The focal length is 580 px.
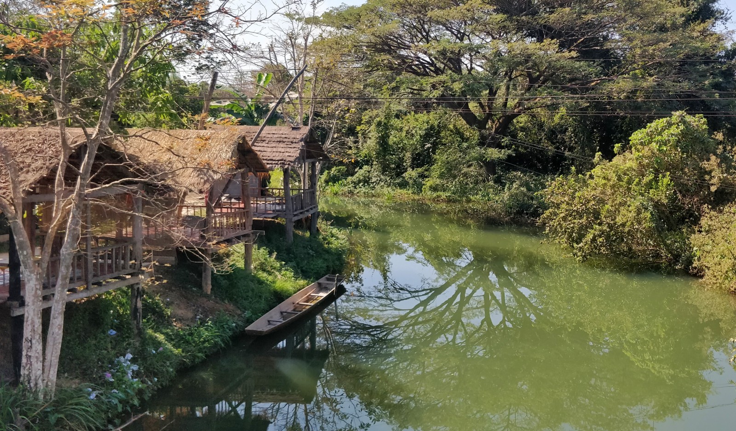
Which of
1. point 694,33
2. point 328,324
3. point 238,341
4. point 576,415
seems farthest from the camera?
point 694,33

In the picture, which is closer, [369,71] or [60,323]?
[60,323]

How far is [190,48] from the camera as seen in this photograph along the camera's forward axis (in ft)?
24.7

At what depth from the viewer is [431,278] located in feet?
62.0

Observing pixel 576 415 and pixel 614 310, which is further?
pixel 614 310

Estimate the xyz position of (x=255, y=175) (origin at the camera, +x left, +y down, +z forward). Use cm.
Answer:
(337, -120, 1736)

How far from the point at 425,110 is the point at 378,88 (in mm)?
2759

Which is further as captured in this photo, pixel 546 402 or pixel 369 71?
pixel 369 71

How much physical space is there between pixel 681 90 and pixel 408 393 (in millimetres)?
21715

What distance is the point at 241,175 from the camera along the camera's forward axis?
1359 cm

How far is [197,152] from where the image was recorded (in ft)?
31.4

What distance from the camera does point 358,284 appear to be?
17391 mm

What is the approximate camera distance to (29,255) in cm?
693

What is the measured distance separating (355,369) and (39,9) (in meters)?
7.93

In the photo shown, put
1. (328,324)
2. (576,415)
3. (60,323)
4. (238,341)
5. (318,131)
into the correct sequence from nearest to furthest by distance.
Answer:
(60,323) → (576,415) → (238,341) → (328,324) → (318,131)

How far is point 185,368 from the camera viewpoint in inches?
394

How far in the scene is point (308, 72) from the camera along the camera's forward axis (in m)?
26.9

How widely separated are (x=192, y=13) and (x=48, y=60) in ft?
6.03

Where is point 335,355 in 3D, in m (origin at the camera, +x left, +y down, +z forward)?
(0.66, 2.87, 11.81)

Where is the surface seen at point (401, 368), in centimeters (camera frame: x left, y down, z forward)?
(-65, 297, 1123)

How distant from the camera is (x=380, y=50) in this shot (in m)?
28.7

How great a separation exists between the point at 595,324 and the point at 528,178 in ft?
55.1

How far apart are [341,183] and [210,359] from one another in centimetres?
2703
